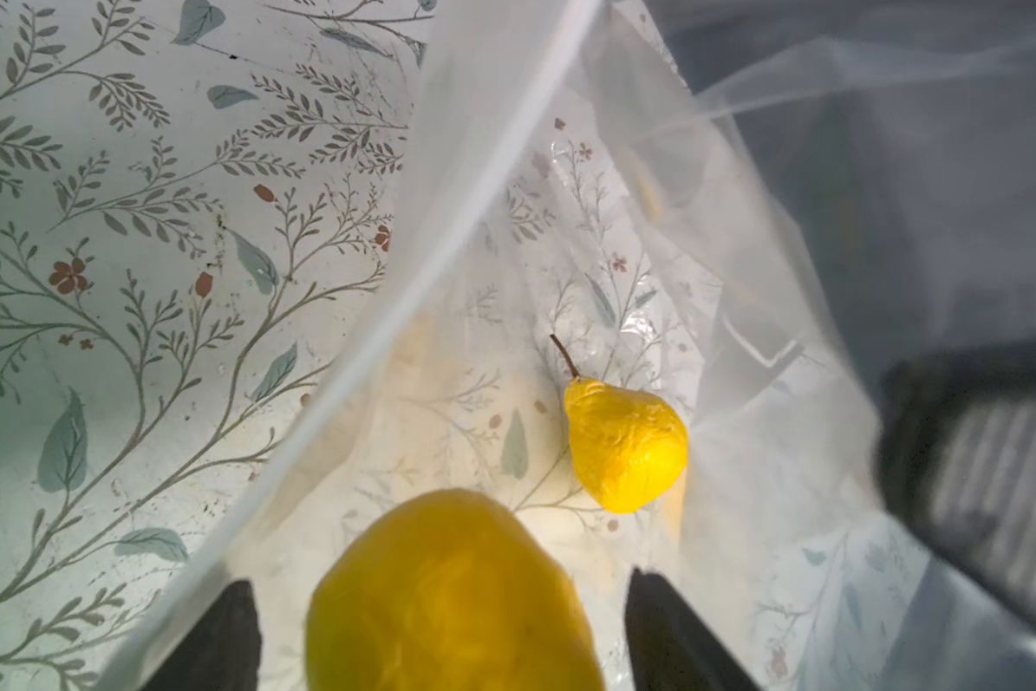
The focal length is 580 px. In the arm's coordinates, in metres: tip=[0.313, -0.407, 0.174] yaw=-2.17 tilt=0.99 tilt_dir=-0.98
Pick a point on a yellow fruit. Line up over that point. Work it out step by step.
Yellow fruit: pixel (452, 668)
Where the gripper would land: (438, 613)
Gap right in the picture ≈ -0.006 m (measured parallel to the ground, though from here the point appears right of the landing spot)
Gap up in the picture ≈ -0.005 m
Picture right, in the arm's axes = (cos(yaw), sin(yaw)) = (cos(-2.17), sin(-2.17)) = (-0.564, -0.826)
Picture up, in the arm's axes = (-sin(yaw), cos(yaw)) = (0.826, -0.564)
Move = gap right * picture right + gap up * picture up = -0.006 * (-0.564, -0.826) + (-0.005) * (0.826, -0.564) = (-0.001, 0.008) m
New position = tip + move = (0.313, -0.407) + (-0.001, 0.008) = (0.312, -0.399) m
Length of the move = sqrt((-0.001)^2 + 0.008^2) = 0.008 m
Lined up before the move (within 0.02 m)? 0.008 < 0.02, so yes
